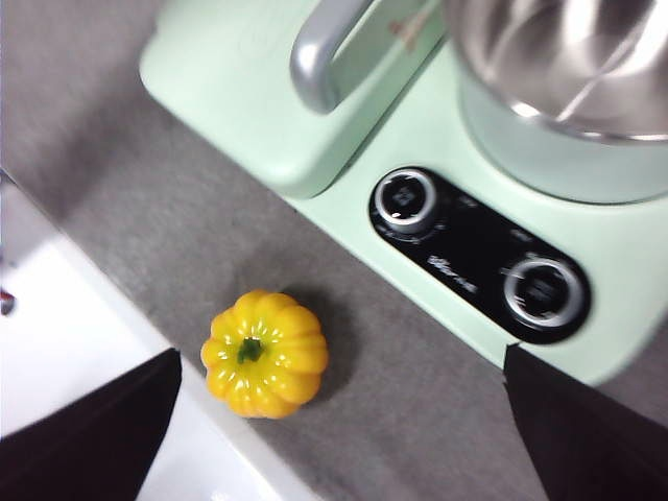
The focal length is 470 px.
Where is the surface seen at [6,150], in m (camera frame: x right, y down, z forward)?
(-0.334, -0.098, 0.469)

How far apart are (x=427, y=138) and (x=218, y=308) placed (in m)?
0.202

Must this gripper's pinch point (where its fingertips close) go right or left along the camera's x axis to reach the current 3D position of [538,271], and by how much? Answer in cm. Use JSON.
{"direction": "right", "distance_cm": 9.6}

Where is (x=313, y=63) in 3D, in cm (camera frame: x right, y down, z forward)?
(-1.5, -9.6, 24.3)

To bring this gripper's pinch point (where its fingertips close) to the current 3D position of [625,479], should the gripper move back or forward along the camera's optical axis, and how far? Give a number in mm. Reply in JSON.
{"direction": "back", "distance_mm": 46}

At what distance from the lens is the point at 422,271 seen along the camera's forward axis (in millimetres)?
267

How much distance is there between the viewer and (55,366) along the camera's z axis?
0.396 m

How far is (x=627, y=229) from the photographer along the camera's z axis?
24.2cm

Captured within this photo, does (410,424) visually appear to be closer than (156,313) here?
Yes

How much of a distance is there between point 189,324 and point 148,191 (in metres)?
0.124

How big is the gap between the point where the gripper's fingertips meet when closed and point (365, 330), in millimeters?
207

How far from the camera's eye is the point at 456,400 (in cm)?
30.0

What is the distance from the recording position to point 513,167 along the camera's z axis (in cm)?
25.4

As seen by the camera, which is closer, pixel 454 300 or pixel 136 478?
pixel 136 478

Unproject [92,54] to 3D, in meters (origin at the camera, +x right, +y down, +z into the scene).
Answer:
(-0.245, -0.190, 0.463)

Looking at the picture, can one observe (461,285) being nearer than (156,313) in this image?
Yes

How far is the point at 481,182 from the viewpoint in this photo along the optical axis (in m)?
0.270

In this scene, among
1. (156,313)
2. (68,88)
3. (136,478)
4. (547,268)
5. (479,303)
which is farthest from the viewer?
(68,88)

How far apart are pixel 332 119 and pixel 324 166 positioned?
1.07 inches

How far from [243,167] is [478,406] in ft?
0.687

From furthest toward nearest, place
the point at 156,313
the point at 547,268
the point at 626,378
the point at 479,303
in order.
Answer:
the point at 156,313 > the point at 626,378 > the point at 479,303 > the point at 547,268

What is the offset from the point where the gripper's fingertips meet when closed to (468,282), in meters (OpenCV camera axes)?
(0.068, -0.011, 0.134)

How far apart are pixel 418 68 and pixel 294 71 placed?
3.32 inches

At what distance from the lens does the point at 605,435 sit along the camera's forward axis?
0.265ft

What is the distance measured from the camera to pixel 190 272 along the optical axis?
37.8 cm

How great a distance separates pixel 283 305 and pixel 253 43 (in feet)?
0.544

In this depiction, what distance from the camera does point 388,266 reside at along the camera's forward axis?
0.274m
